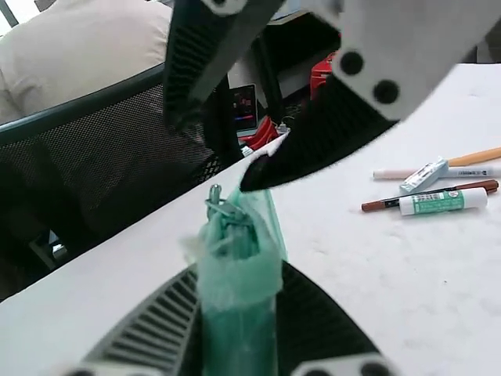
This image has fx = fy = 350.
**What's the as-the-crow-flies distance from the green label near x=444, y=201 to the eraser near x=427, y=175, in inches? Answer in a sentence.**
The estimated distance from the eraser near x=427, y=175 to the green label near x=444, y=201 is 1.7 in.

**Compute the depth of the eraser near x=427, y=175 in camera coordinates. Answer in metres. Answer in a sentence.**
Along the camera's viewing axis, the eraser near x=427, y=175 is 0.397 m out.

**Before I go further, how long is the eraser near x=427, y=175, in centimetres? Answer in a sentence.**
In real life, the eraser near x=427, y=175 is about 6.0 cm long.

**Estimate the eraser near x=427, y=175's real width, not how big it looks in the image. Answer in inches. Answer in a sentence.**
For the eraser near x=427, y=175, the width is 0.8 in.

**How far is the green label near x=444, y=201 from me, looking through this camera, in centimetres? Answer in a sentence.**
The distance between the lens and the green label near x=444, y=201 is 36.5 cm.

